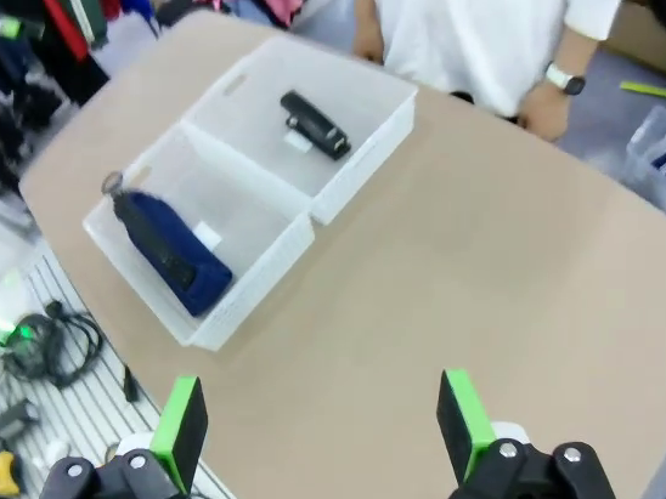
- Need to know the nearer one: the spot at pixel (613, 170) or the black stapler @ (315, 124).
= black stapler @ (315, 124)
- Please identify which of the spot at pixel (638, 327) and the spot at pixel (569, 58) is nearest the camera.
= spot at pixel (638, 327)
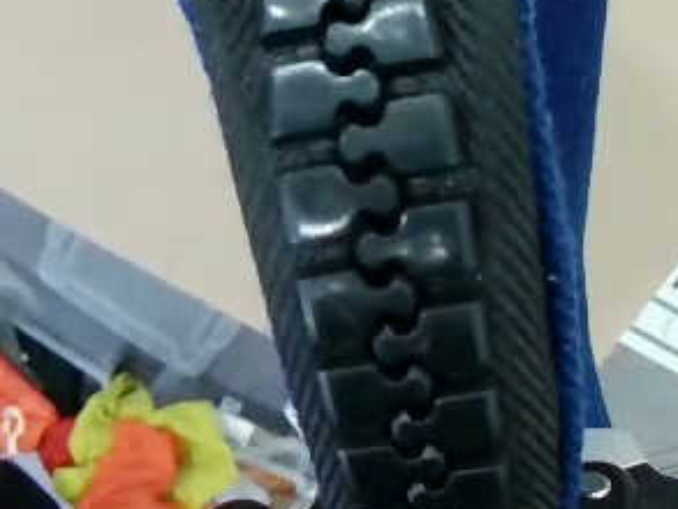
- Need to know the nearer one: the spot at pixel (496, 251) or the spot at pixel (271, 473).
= spot at pixel (496, 251)
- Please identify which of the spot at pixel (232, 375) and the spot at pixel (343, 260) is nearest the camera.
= spot at pixel (343, 260)
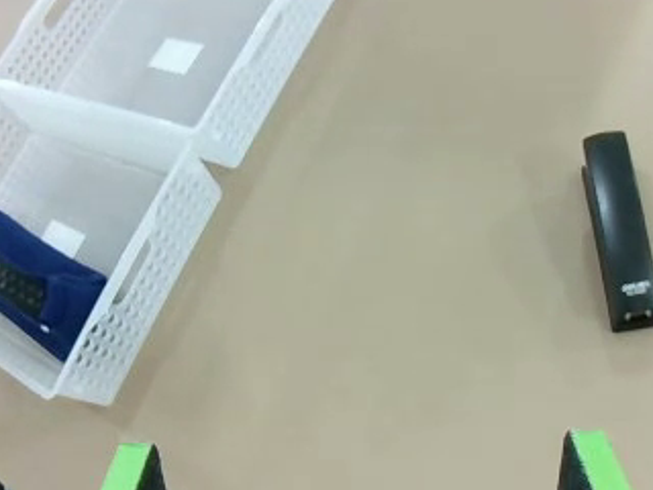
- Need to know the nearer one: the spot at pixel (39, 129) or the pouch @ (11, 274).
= pouch @ (11, 274)
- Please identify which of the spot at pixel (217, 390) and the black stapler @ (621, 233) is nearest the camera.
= black stapler @ (621, 233)
